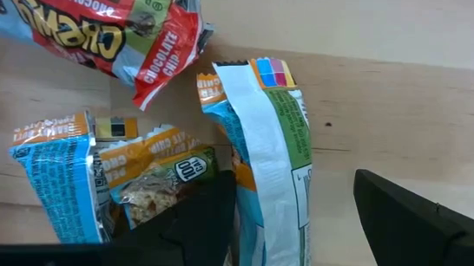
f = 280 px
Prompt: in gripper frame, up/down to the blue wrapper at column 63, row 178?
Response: up 0.009 m

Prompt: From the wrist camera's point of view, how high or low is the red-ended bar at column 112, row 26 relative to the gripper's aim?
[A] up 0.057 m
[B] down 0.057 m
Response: A

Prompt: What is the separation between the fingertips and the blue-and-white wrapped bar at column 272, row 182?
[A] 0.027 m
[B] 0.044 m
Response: A

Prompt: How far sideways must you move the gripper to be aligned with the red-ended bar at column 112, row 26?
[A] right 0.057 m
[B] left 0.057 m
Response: B

